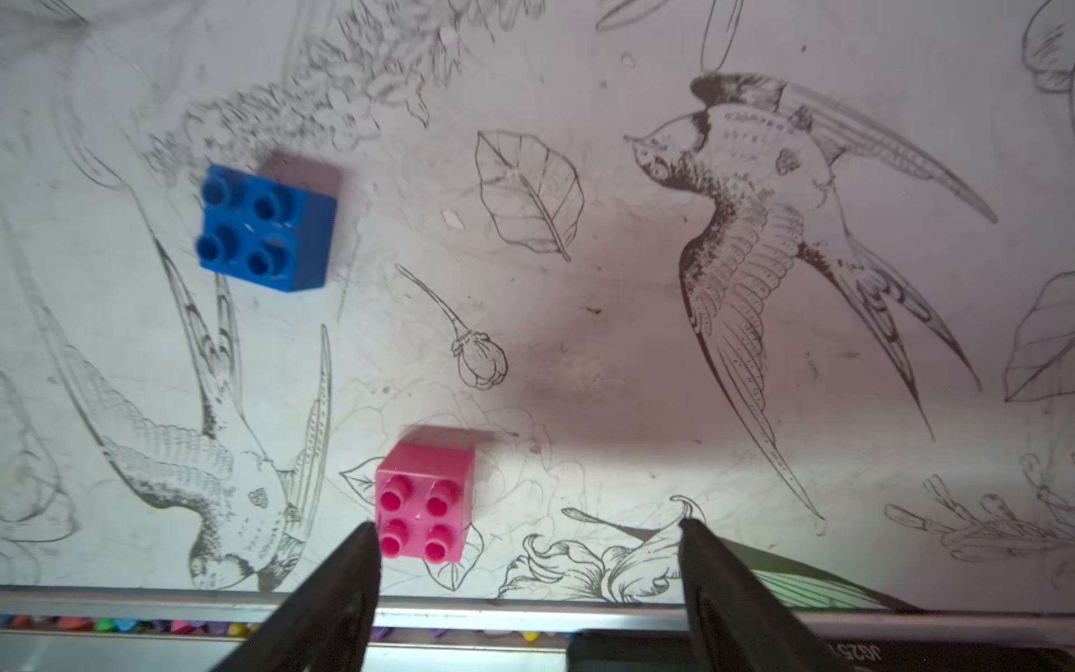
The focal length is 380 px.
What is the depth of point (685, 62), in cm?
12.3
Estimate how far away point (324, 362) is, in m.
0.15
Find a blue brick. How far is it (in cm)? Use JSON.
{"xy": [264, 226], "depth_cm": 12.0}
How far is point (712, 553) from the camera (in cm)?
8.0
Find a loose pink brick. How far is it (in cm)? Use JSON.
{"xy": [423, 507], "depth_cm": 12.9}
